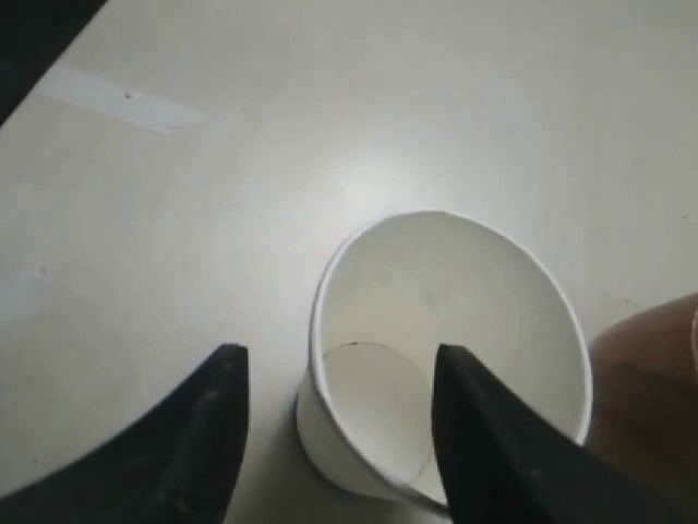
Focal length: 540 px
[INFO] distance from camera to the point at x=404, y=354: 21.6 cm
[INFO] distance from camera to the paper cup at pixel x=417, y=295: 18.0 cm
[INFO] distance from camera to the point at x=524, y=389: 15.1 cm
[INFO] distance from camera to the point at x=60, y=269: 20.7 cm
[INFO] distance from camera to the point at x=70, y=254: 21.1 cm
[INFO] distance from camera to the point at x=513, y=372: 15.6 cm
